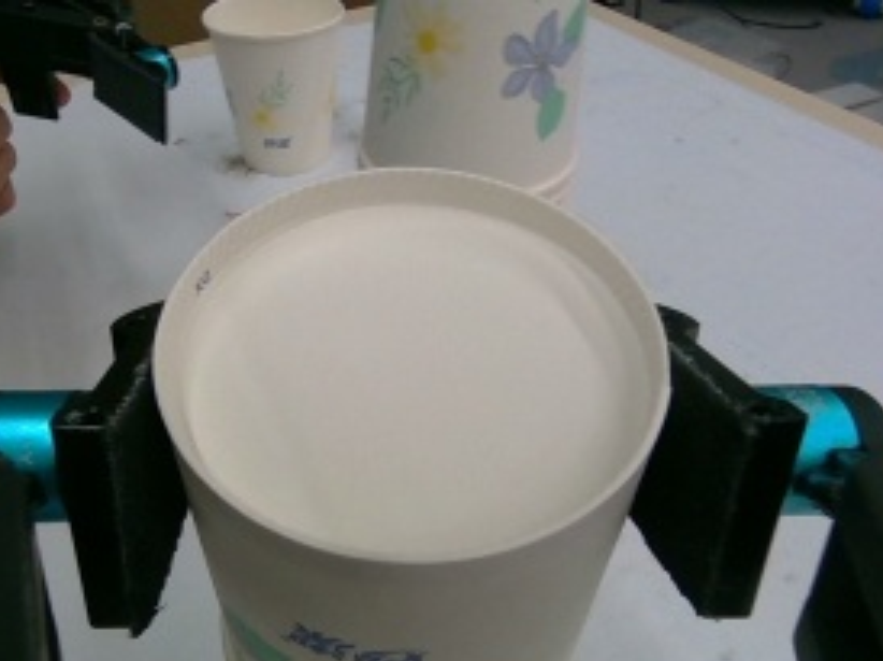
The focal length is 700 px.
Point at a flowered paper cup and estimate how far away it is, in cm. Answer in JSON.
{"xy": [475, 59], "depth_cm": 18.2}
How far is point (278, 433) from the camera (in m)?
0.085
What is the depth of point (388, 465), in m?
0.081
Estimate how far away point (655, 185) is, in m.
0.385
